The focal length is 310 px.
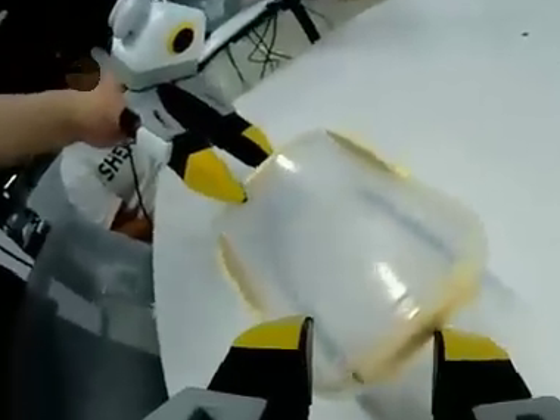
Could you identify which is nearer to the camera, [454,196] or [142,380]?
[454,196]

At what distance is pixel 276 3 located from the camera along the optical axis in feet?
1.95

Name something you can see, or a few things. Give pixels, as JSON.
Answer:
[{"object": "container", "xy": [352, 251]}, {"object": "grey seat", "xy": [72, 345]}]

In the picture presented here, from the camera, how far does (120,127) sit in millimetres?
244

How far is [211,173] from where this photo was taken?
0.21 metres

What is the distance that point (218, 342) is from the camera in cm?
27.1

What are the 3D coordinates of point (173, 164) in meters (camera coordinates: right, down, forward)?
(-0.079, -0.031, 0.217)

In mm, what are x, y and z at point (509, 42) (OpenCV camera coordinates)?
(280, -219, 276)

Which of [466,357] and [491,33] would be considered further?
[491,33]

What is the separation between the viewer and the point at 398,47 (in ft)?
1.38

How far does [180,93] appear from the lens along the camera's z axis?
260 millimetres

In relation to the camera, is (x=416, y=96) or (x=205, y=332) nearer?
(x=205, y=332)

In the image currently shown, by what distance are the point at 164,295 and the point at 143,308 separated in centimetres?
7.9

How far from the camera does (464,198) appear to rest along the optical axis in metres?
0.20

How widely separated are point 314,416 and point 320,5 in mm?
5578

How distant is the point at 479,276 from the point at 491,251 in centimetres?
2.3

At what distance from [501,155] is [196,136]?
240 millimetres

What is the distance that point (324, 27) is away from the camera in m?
3.23
